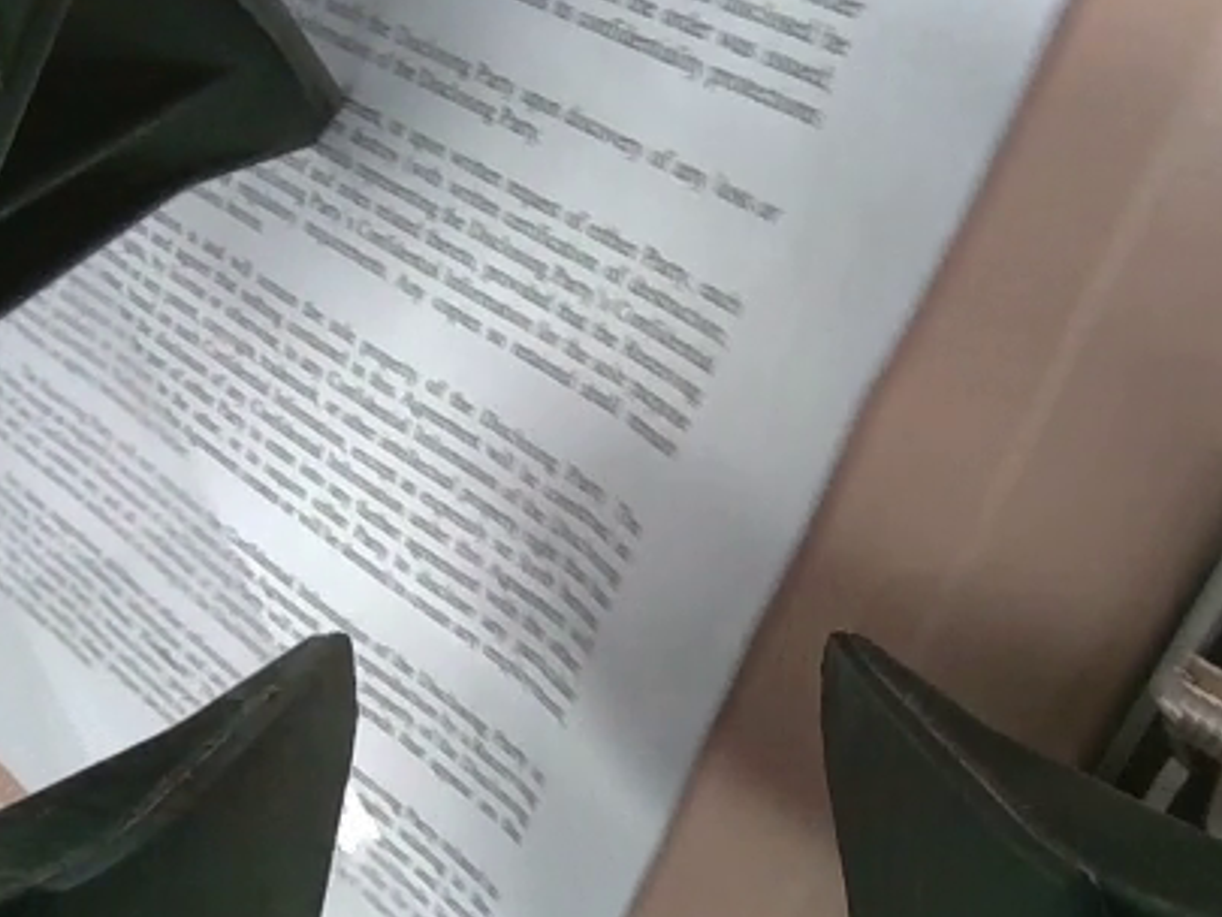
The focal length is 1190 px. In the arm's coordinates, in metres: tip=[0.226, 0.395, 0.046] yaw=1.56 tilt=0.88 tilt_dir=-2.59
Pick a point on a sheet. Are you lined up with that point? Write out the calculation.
Sheet: at (484, 387)
Where the gripper would land if lowered straight down: (689, 621)
Gap right in the image ≈ -0.036 m
Gap up in the image ≈ 0.033 m
Image right, in the arm's axes = (cos(yaw), sin(yaw)) = (cos(1.56), sin(1.56)) = (0.011, 1.000)
Image up, in the arm's axes = (-sin(yaw), cos(yaw)) = (-1.000, 0.011)
Move = gap right * image right + gap up * image up = -0.036 * (0.011, 1.000) + 0.033 * (-1.000, 0.011) = (-0.033, -0.036) m
Target = tip + move = (0.226, 0.395) + (-0.033, -0.036) = (0.193, 0.359) m
Distance to move = sqrt((-0.033)^2 + (-0.036)^2) = 0.049 m
Lined up (within 0.02 m)? 0.049 >= 0.02, so no
